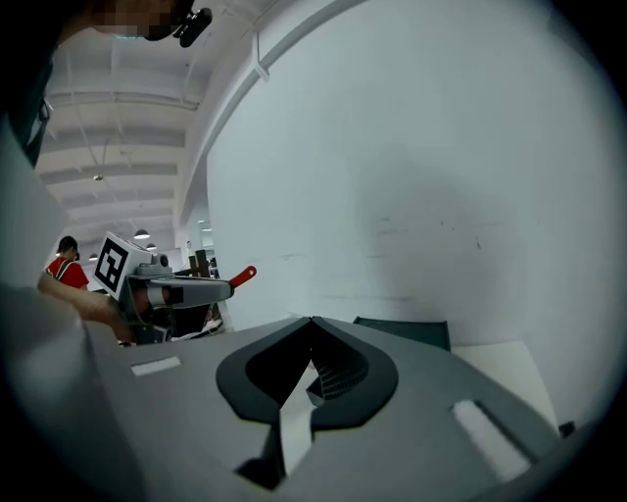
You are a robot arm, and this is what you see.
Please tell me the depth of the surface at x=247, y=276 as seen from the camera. 18.5 cm
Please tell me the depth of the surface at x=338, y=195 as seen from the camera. 40.9 cm
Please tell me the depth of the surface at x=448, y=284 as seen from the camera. 26.4 cm
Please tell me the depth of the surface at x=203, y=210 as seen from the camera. 247.0 cm
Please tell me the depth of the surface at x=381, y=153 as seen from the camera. 31.8 cm
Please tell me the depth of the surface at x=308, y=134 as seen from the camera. 43.3 cm
